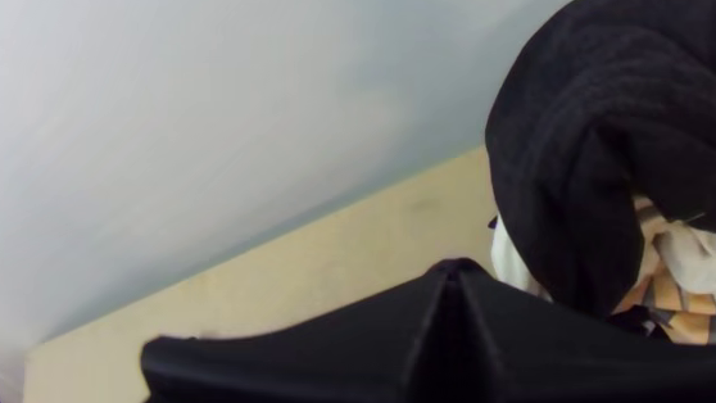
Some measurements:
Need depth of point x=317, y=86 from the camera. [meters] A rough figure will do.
0.42

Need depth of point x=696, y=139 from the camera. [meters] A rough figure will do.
0.11

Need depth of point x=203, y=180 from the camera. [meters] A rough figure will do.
0.49

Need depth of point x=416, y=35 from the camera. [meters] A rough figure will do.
0.40

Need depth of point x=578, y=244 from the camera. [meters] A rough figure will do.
0.15

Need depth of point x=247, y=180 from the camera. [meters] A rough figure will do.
0.49

